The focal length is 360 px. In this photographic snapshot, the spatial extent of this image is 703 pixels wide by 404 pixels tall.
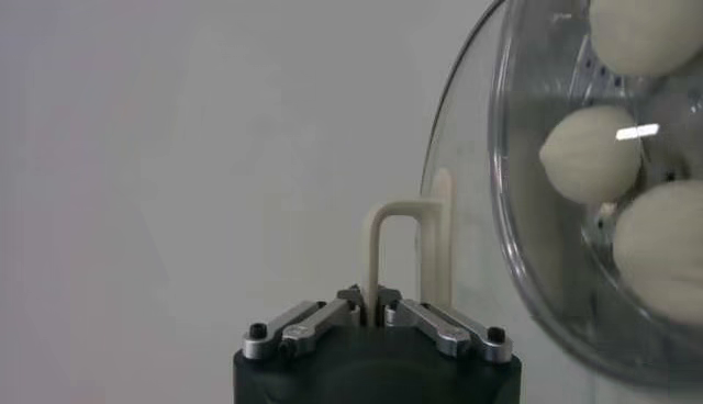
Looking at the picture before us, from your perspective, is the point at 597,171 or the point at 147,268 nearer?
the point at 597,171

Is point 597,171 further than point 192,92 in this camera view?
No

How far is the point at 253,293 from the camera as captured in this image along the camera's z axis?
522 mm

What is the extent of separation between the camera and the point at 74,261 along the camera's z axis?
51.7 centimetres

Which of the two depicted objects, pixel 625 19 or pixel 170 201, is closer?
pixel 625 19

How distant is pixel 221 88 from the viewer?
1.649 ft

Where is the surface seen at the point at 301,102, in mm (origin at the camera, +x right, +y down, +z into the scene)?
(-74, -145, 518)

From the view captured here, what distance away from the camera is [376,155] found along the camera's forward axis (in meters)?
0.52

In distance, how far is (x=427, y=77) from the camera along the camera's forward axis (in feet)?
1.69

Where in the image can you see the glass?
(467, 232)

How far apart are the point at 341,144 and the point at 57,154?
1.326ft

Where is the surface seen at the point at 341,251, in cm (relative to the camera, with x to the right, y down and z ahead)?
(-1.8, 7.0, 52.5)

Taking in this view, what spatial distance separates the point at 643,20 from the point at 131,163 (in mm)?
570

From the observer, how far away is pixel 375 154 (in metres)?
0.52

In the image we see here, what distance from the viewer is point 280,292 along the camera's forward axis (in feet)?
1.73

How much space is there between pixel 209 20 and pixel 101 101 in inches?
7.53

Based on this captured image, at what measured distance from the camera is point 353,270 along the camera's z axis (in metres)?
0.53

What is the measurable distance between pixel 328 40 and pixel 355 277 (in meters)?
0.34
